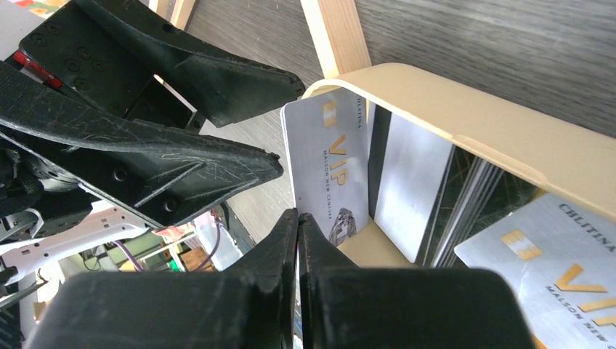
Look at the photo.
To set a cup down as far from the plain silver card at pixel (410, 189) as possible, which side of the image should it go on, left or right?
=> Left.
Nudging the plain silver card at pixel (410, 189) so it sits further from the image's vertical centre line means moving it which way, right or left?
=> Right.
